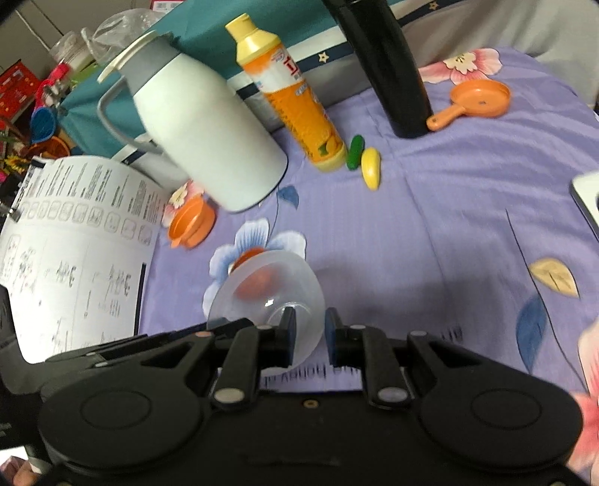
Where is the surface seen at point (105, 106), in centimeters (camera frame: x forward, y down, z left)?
(26.2, -18.9, 27.6)

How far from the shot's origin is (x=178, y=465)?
0.033m

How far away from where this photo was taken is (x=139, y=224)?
0.534 metres

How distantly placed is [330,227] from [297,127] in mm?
133

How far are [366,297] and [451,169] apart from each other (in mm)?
177

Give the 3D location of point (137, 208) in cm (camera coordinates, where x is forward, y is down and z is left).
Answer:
(53.9, -8.6, 39.1)

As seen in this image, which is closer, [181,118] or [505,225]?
[505,225]

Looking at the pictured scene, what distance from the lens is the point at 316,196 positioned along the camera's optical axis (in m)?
0.376

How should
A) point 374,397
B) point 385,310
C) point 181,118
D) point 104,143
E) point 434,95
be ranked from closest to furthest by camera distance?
point 374,397 < point 385,310 < point 181,118 < point 434,95 < point 104,143

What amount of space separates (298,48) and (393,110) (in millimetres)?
171

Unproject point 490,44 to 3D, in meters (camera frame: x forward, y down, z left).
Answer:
(0.307, -0.356, -0.317)

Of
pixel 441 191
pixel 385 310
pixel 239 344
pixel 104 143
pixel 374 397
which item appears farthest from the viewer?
pixel 104 143

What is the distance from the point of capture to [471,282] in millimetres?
214

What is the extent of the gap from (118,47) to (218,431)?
29.58 inches

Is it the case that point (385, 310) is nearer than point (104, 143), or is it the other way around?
point (385, 310)

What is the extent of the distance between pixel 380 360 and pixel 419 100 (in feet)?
1.100

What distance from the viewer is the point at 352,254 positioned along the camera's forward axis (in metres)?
0.298

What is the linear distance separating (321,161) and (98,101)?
568 millimetres

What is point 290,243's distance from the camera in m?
0.353

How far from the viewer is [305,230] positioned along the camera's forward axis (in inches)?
13.92

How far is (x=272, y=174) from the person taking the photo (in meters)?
0.428

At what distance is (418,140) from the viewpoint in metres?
0.333

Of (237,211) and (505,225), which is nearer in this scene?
(505,225)
